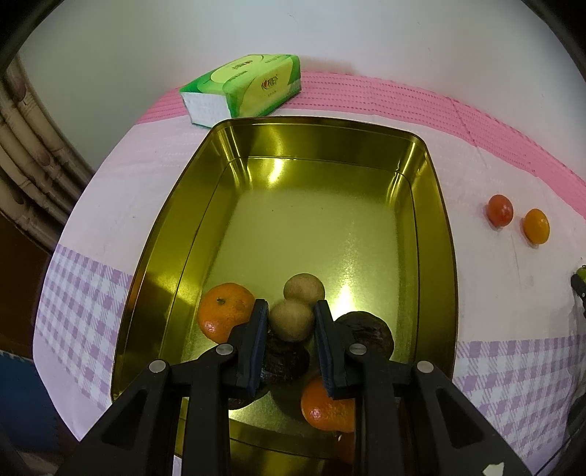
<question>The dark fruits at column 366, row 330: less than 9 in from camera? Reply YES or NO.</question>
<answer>YES.</answer>
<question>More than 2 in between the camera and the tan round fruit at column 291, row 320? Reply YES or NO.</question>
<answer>YES.</answer>
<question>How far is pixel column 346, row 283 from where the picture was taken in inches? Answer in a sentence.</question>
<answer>I'd say 5.8 in.</answer>
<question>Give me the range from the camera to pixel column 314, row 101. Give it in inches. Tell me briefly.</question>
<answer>10.2 in, roughly.</answer>
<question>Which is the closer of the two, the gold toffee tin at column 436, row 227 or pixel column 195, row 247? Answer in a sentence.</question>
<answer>The gold toffee tin at column 436, row 227 is in front.</answer>
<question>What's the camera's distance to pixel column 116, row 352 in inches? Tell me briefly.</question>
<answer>Maybe 3.6 in.</answer>
